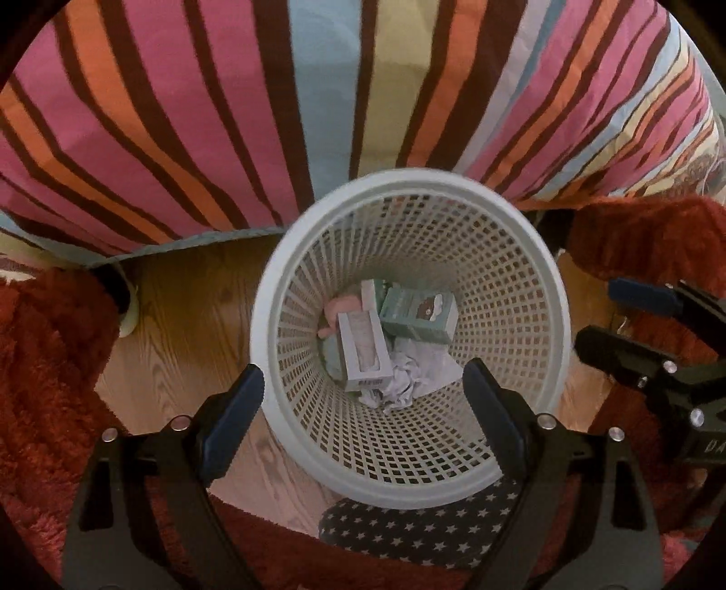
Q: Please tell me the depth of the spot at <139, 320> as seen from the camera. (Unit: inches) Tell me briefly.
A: Along the camera's viewing axis, the spot at <139, 320> is 13.3 inches out.
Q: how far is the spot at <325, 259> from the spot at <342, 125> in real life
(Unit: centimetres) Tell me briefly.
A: The straight-line distance between the spot at <342, 125> and the spot at <325, 259> is 11.1 centimetres.
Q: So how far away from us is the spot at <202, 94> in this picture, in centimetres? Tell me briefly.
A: Seen from the camera, the spot at <202, 94> lies at a depth of 9.0 centimetres.
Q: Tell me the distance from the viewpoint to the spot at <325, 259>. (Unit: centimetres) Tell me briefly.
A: The spot at <325, 259> lies at roughly 22.7 centimetres from the camera.
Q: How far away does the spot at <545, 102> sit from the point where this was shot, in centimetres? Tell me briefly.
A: The camera is separated from the spot at <545, 102> by 12.8 centimetres.
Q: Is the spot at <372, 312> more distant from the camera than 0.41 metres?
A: No
